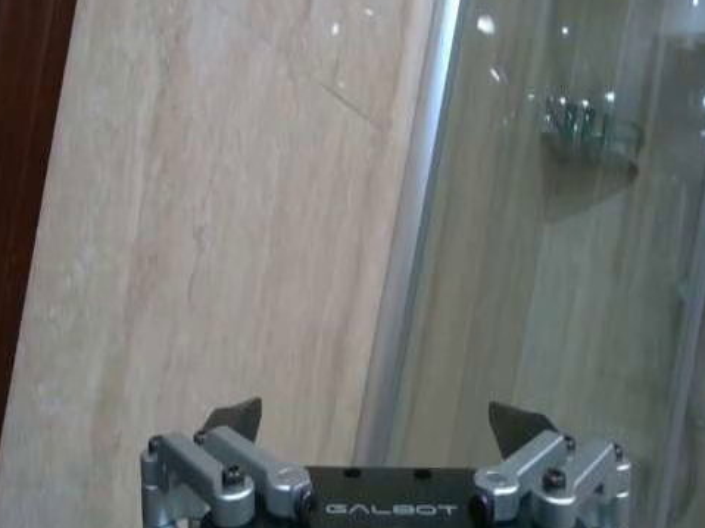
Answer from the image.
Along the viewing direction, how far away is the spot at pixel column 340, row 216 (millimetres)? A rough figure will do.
641
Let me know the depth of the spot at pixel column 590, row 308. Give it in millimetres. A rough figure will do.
619
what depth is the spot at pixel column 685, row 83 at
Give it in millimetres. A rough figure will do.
592
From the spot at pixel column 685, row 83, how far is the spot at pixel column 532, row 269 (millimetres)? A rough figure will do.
253
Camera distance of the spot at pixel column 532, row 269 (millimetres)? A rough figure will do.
664
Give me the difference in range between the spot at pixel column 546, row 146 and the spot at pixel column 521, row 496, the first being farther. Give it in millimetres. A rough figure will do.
546
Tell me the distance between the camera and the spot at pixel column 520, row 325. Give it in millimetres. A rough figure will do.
664
